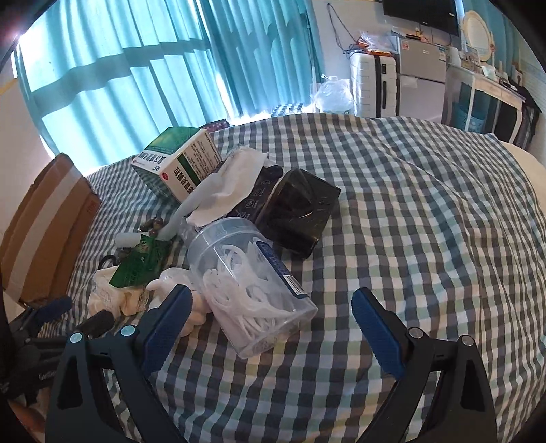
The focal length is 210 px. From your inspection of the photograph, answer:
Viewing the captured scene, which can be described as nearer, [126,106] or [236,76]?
[126,106]

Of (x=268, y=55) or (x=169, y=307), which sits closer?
(x=169, y=307)

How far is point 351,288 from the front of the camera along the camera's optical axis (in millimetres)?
146

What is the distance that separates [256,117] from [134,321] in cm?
195.7

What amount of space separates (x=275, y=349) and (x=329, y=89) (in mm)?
1536

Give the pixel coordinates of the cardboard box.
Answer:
(44,228)

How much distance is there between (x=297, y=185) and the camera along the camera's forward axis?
0.161 m

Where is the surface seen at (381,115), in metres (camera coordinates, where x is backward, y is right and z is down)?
(-1.181, 0.760, -0.796)

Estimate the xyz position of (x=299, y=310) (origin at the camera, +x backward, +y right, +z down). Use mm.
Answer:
(-116, 16, 48)

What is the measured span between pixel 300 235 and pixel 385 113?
1.502 m

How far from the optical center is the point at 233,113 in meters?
1.760

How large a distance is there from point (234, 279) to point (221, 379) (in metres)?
0.084

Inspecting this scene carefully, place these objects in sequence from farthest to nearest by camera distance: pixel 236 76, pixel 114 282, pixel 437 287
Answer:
pixel 236 76
pixel 114 282
pixel 437 287

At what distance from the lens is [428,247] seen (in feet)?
0.474

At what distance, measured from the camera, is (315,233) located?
157mm

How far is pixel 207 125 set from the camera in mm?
1411

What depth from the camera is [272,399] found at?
0.108 m

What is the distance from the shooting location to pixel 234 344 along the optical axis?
0.115 metres

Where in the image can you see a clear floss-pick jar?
(252, 290)
